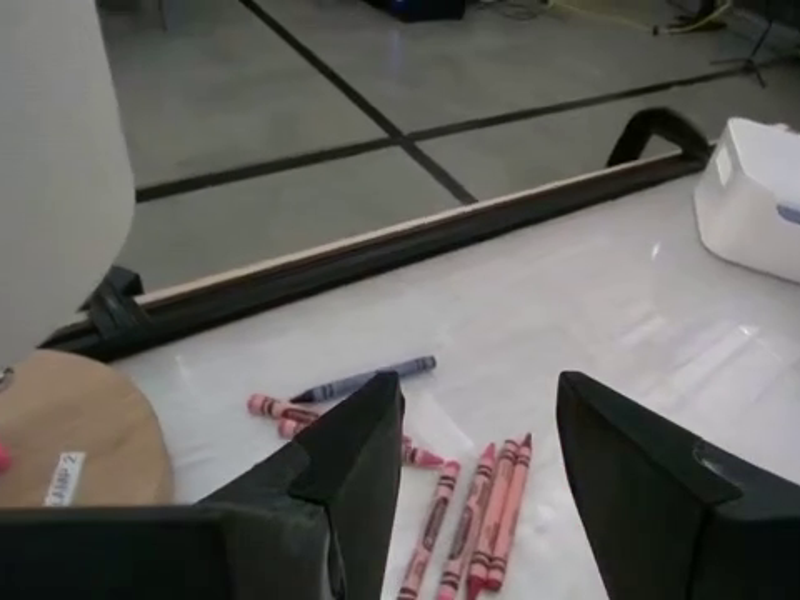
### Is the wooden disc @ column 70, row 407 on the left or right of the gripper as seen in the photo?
Left

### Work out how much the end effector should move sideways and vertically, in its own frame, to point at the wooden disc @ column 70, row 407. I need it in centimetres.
17.5 cm to the left / 7.2 cm down

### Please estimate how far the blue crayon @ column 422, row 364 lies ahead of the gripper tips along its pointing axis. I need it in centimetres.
Approximately 20.2 cm

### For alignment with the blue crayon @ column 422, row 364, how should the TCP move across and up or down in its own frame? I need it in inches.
0.6 in to the left / 3.6 in down

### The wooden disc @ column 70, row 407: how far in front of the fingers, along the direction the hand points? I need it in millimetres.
Approximately 117 mm

